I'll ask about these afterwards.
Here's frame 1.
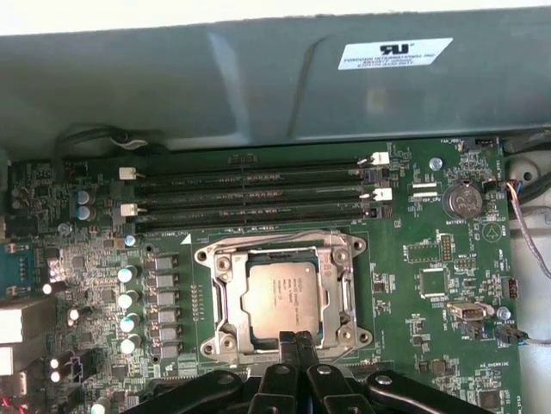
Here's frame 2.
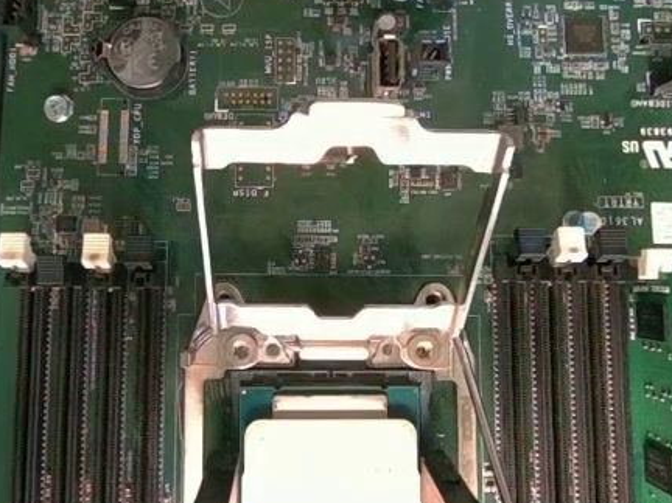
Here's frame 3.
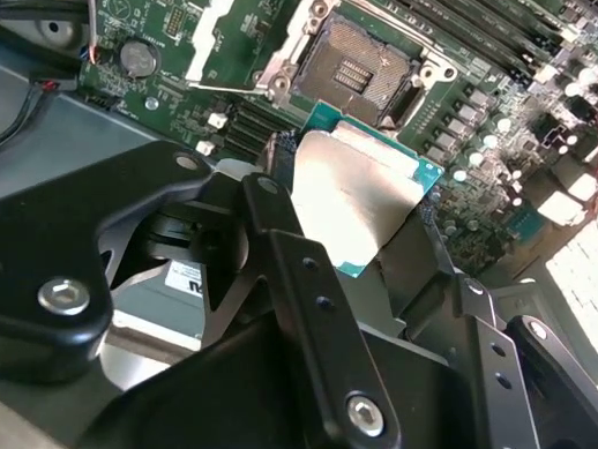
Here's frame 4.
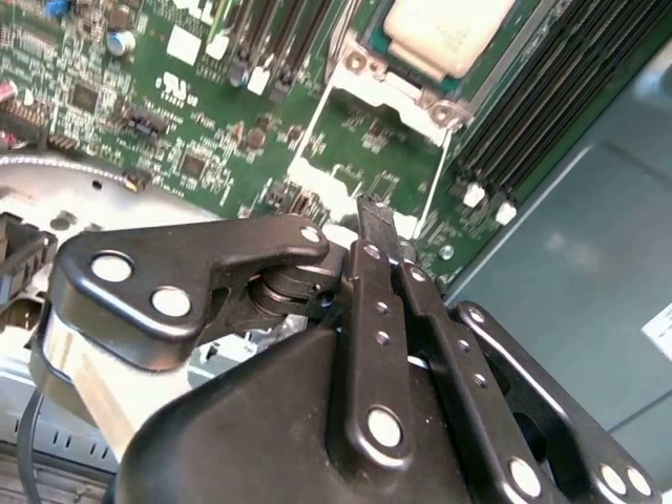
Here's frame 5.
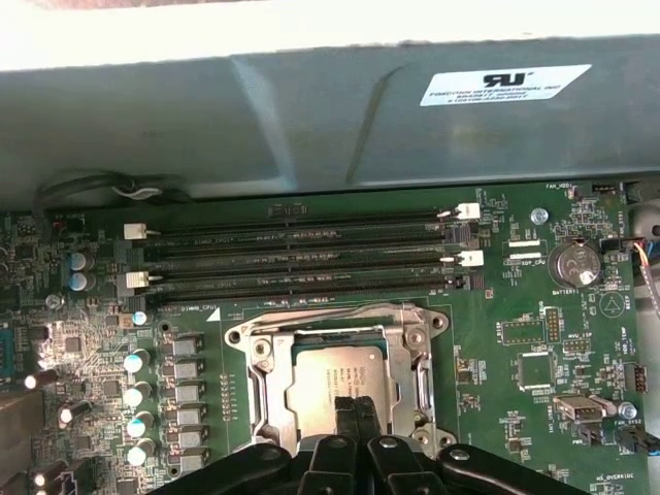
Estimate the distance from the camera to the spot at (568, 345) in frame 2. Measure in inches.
6.5 in
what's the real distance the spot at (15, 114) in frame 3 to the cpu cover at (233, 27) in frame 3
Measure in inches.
4.9 in
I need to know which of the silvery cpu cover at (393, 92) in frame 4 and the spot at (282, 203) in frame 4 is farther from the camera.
The spot at (282, 203) in frame 4
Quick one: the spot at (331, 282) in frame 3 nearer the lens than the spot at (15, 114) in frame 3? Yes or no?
Yes
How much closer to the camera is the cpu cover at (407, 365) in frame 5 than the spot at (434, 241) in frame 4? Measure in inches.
2.2 in
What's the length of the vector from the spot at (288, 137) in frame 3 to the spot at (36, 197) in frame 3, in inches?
3.1 in
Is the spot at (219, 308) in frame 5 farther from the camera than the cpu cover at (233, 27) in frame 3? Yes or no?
No
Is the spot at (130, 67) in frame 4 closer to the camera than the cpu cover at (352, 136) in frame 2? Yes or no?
No
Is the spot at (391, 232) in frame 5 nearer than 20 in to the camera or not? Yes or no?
Yes
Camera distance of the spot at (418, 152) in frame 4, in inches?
8.2 in
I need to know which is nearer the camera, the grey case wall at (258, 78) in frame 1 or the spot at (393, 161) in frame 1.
The grey case wall at (258, 78) in frame 1
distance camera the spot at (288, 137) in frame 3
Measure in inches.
5.5 in
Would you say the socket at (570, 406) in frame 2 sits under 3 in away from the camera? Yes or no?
No
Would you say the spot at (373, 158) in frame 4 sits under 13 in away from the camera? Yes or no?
Yes
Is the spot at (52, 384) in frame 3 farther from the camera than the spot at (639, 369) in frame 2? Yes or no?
No
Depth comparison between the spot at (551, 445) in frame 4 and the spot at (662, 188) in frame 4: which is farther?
The spot at (662, 188) in frame 4
